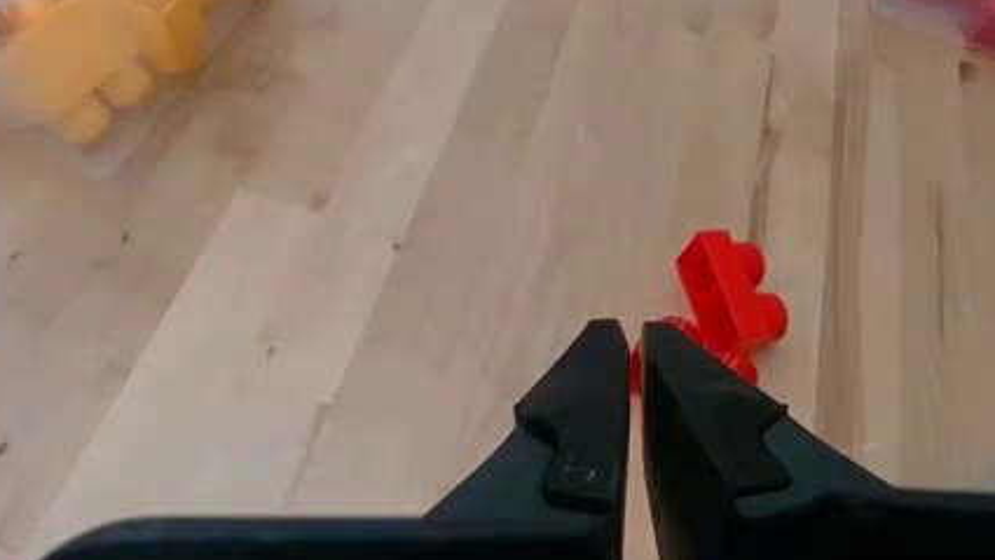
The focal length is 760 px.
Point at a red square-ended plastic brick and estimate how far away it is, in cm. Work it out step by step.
Location: (722, 263)
Edges: (706, 233), (756, 349)
Span in the image = sqrt((756 - 706)^2 + (349 - 233)^2) = 126 px
True span: about 6.6 cm
Depth = focal length * true span / span in the image = 760 * 6.6 / 126 = 39.8 cm
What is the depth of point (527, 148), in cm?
46.2
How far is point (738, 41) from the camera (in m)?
0.541
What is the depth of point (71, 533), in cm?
31.9
